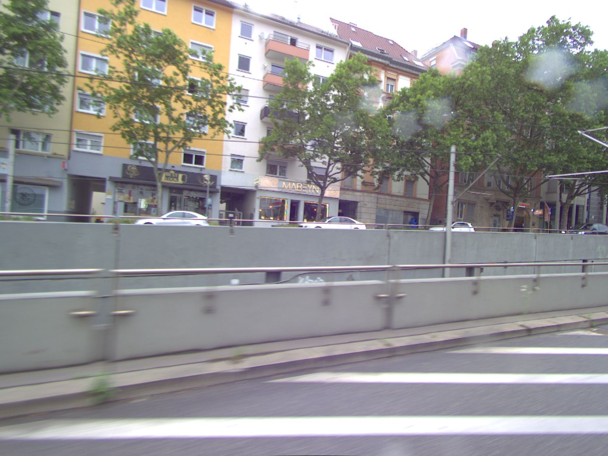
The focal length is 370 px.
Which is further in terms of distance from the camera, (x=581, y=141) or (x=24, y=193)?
(x=581, y=141)

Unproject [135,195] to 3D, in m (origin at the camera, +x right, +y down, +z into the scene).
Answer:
(-14.63, -2.72, 33.19)

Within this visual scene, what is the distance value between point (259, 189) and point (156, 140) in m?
8.92

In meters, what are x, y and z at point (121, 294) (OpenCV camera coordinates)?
(-5.38, 1.88, 11.21)

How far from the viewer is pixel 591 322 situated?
6504 millimetres

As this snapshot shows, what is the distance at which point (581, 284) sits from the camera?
7.30 metres

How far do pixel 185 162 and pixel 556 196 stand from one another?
4001cm

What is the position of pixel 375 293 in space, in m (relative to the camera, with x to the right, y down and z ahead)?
(0.97, 0.86, 5.06)

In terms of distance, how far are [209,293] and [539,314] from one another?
940cm

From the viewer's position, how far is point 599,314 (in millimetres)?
6651

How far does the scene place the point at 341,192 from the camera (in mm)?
36306

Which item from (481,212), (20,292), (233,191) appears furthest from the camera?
(481,212)

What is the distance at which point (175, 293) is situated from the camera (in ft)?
39.0

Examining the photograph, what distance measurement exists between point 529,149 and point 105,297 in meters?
42.3

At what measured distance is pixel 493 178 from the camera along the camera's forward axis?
39.4m

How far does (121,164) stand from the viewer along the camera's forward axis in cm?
2875

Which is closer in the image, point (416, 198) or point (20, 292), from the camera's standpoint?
point (20, 292)

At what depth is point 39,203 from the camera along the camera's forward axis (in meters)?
27.0

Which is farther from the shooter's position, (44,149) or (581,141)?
(581,141)

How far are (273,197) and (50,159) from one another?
729 inches

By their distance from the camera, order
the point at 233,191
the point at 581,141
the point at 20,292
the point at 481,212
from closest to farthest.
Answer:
the point at 20,292
the point at 581,141
the point at 233,191
the point at 481,212

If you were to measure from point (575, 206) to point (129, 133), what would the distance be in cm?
5720

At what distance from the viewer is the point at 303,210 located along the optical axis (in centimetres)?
3484
